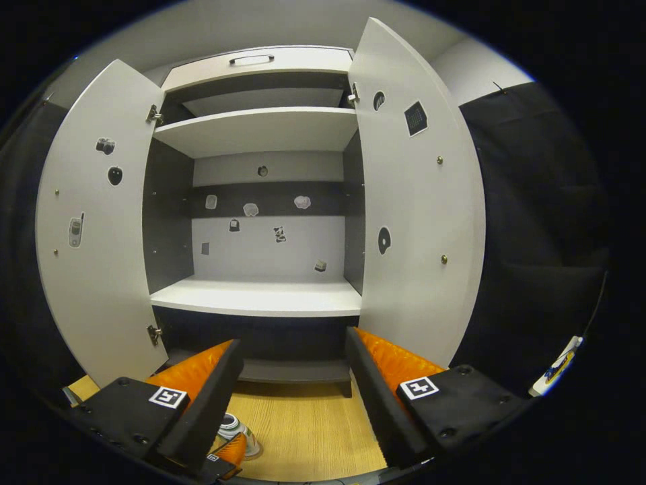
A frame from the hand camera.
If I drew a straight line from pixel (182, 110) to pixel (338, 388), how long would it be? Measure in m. 1.056 meters.
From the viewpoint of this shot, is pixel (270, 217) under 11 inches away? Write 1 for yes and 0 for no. 0
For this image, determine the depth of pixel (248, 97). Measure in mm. 471 millimeters.
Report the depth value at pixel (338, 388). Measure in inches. 19.7 inches.
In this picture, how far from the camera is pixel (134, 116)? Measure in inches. 9.1 inches.
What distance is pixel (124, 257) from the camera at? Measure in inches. 11.1 inches.
